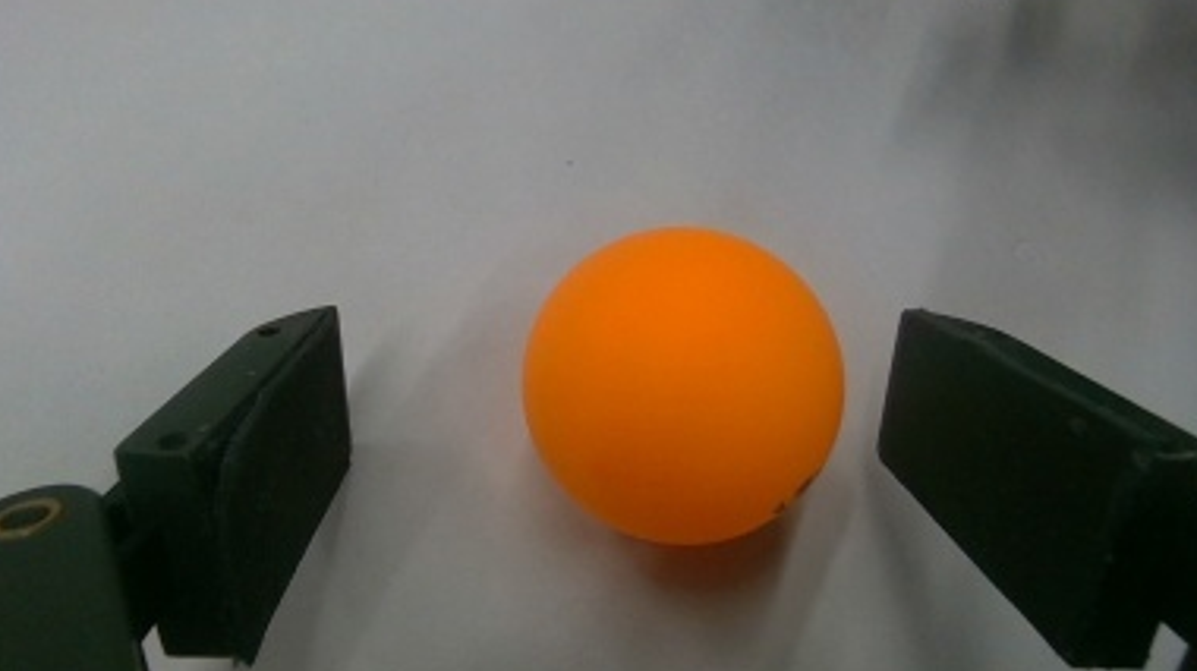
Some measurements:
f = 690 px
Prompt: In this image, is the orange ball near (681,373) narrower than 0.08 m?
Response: Yes

